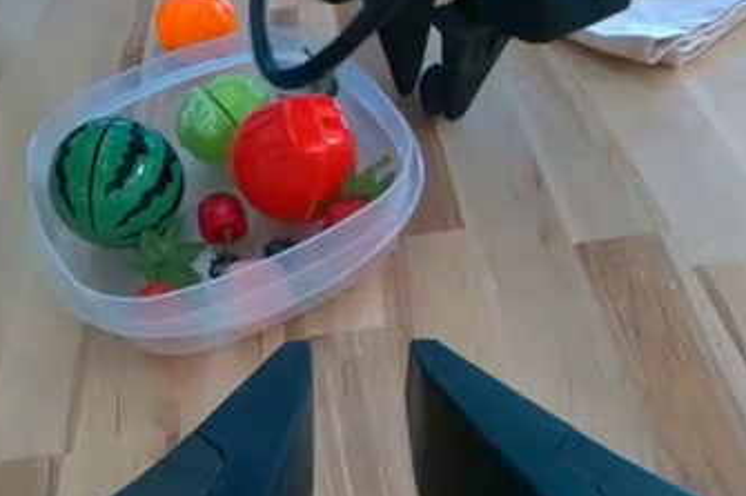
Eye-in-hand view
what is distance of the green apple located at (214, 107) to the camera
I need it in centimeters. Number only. 33.6
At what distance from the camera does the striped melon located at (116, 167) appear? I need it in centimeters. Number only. 30.3
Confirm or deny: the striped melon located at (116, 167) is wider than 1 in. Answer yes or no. Yes
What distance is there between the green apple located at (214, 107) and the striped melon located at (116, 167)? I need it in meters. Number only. 0.059
